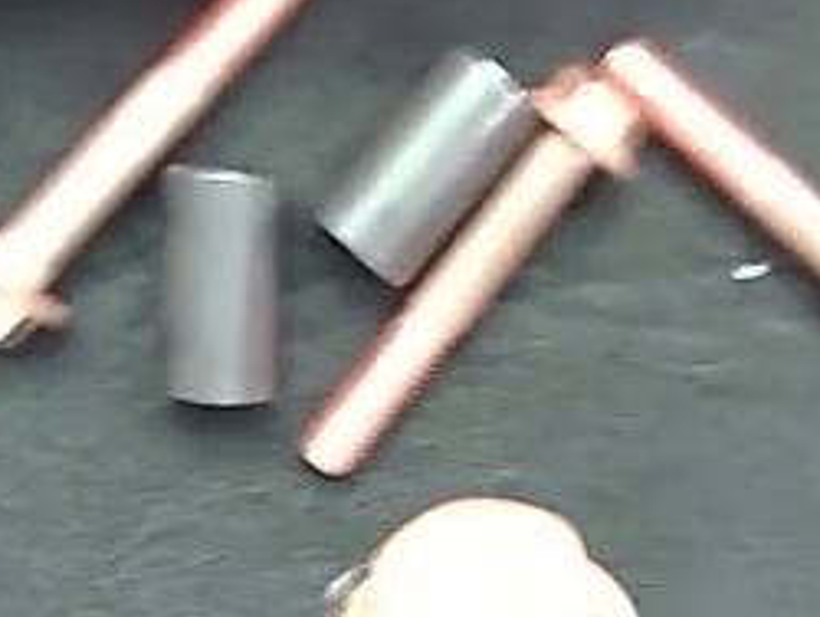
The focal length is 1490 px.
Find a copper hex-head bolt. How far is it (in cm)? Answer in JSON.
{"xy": [592, 123], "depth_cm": 21.2}
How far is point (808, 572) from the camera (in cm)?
24.6
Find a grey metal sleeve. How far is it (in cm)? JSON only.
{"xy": [221, 211], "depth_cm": 20.9}
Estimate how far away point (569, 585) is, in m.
0.114
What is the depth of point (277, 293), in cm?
21.9
